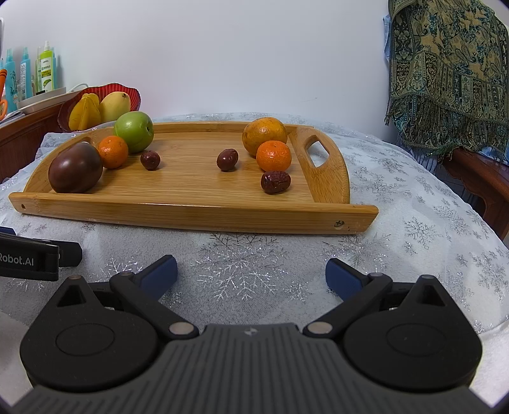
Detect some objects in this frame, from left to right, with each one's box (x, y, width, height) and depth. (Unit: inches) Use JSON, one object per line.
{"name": "wooden tray", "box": [9, 122, 369, 112], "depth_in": 9.2}
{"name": "dark purple fruit", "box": [48, 142, 55, 51], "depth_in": 7.2}
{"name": "red bowl", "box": [57, 83, 84, 49], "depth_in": 16.3}
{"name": "orange fruit", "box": [97, 136, 32, 33], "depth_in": 9.3}
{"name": "green apple", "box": [114, 111, 40, 42], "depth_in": 10.4}
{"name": "dark purple fruit", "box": [140, 151, 20, 19], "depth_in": 9.5}
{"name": "dark purple fruit", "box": [217, 148, 22, 24], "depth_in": 9.5}
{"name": "orange fruit", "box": [242, 117, 45, 39], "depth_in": 10.1}
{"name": "orange fruit", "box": [256, 140, 36, 31], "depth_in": 9.2}
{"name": "dark purple fruit", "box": [261, 171, 30, 23], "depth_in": 8.1}

